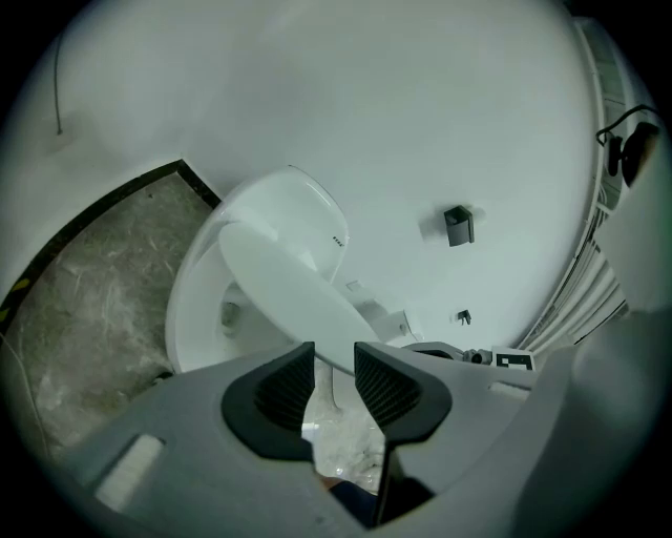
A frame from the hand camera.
Question: Which is farther out, pixel (447, 274) or pixel (345, 168)?
Answer: Pixel (447, 274).

Question: what is distance of pixel (263, 161) to the camera
Answer: 595 millimeters.

Question: Which one's further back, pixel (305, 162) or pixel (381, 308)?
Answer: Pixel (381, 308).

Question: Give me the direct distance from pixel (263, 161) to pixel (285, 127).
Answer: 176 millimeters.

Question: Work out how far pixel (223, 171) is from the camera's viewpoint.
Answer: 615 millimeters.

Question: So how far away from us is pixel (285, 127) in this picture?
Answer: 501 millimeters.

Question: Work out how far pixel (223, 171) is from pixel (447, 274).
Answer: 1495 millimeters.

